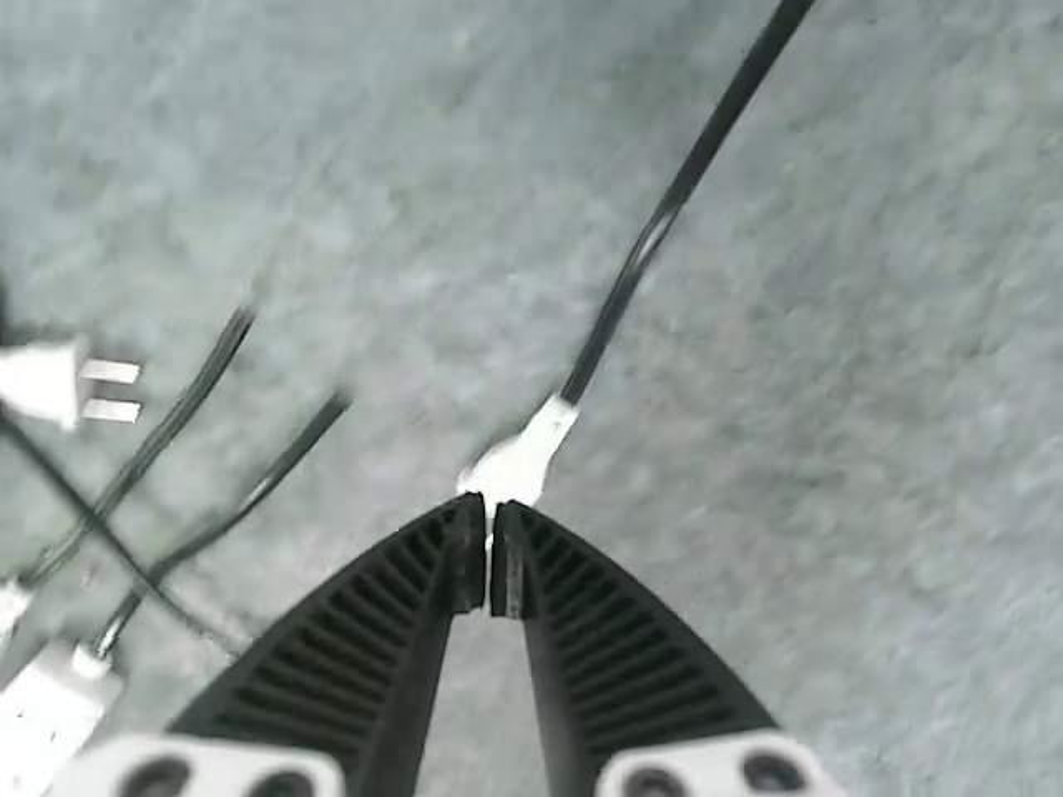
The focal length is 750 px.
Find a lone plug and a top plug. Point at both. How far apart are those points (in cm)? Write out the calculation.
Lone plug: at (520, 462), depth ~ 22.9 cm
Top plug: at (67, 384), depth ~ 22.8 cm
Offset in the image plane ~ 13.8 cm
Depth offset = 22.9 - 22.8 = 0.1 cm
Total distance = sqrt(offset in the image plane**2 + depth offset**2) = sqrt(13.8**2 + 0.1**2) = 13.8 cm
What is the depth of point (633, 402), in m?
0.22
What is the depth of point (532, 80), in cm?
19.2
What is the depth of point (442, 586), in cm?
10.9
